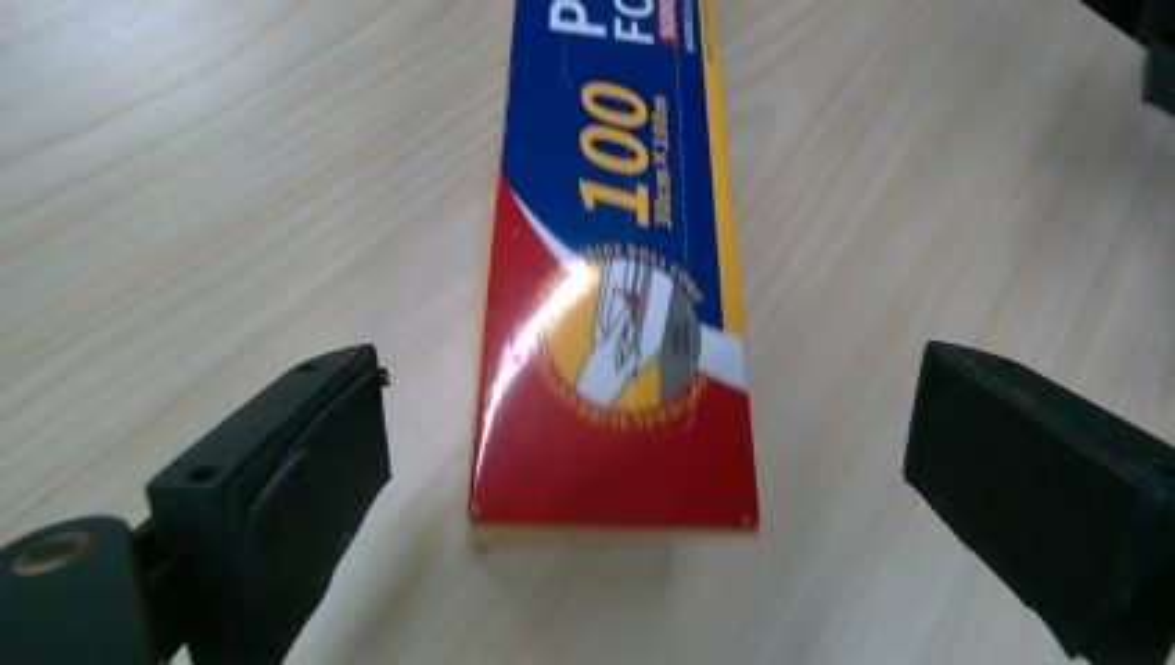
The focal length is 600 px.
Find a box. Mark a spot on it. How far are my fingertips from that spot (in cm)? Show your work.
Where the fingertips would meet: at (639, 372), depth ≈ 11.4 cm
Box: at (613, 447), depth ≈ 13.1 cm
Forward = object depth - fingertip depth = 13.1 - 11.4 = 1.7 cm
Right of the fingertips ≈ -0.4 cm
Down from the fingertips ≈ 1.7 cm
Distance = √(forward² + right² + down²) = √(1.7² + (-0.4)² + 1.7²) = 2.4 cm
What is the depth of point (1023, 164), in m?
0.236
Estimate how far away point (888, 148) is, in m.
0.224
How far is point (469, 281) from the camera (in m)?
0.170
